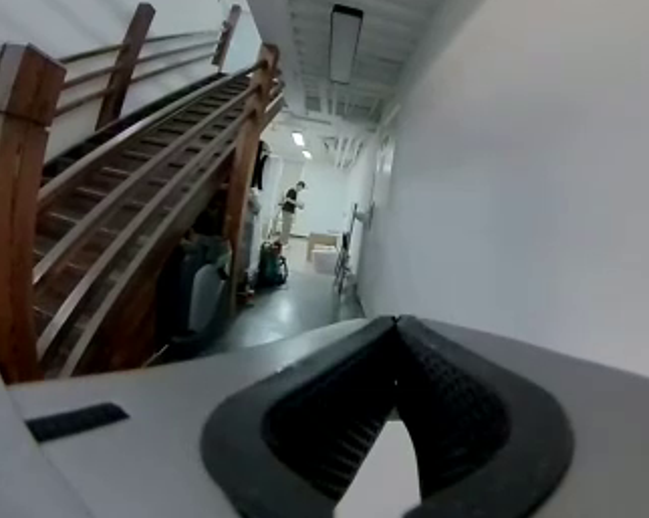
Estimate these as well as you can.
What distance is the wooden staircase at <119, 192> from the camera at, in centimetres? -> roughly 151 centimetres
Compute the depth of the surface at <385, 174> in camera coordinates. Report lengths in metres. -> roughly 2.51 metres
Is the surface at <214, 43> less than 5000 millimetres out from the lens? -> yes
